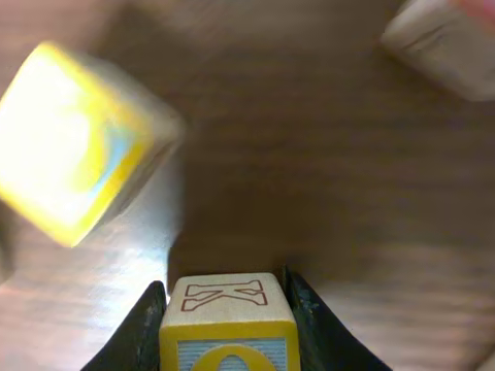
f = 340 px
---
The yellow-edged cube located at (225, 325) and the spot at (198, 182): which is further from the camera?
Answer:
It would be the spot at (198, 182).
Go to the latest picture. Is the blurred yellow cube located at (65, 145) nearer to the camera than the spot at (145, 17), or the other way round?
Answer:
The blurred yellow cube located at (65, 145) sits closer.
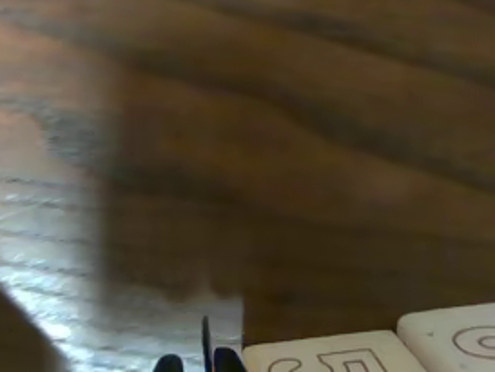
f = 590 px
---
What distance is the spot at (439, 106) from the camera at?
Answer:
Roughly 0.111 meters from the viewpoint.
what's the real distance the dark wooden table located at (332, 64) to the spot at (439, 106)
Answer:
Looks like 0.021 meters.
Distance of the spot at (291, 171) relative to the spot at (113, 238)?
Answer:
I'd say 0.035 meters.
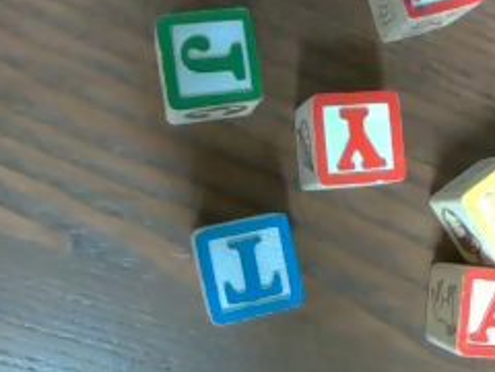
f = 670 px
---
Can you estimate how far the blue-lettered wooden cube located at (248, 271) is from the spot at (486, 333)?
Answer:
My estimate is 0.084 meters.
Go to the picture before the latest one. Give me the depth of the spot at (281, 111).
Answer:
It's roughly 0.108 meters from the lens.
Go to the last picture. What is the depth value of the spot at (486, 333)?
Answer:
That's 0.220 meters.
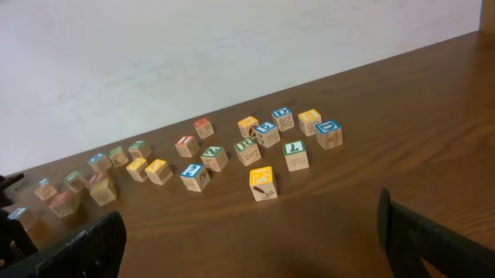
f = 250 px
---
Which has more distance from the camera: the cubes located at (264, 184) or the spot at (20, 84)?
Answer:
The spot at (20, 84) is deeper.
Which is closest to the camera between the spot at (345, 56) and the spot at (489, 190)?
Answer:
The spot at (489, 190) is nearer.
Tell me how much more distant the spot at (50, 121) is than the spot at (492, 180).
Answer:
By about 0.351 meters.
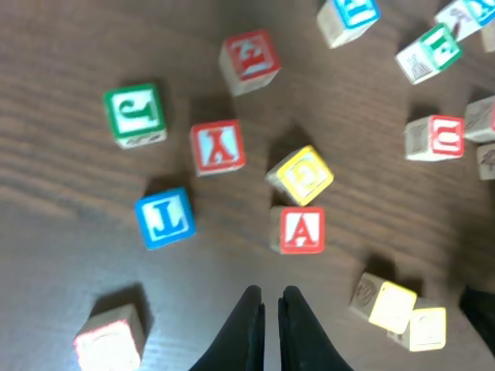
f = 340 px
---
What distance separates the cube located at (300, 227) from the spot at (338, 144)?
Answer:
0.081 meters
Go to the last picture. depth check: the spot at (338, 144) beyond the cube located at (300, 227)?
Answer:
yes
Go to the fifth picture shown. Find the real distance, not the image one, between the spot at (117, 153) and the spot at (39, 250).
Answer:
About 0.078 meters, straight-line.
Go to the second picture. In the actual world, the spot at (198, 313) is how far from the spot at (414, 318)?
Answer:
0.040 meters or so.
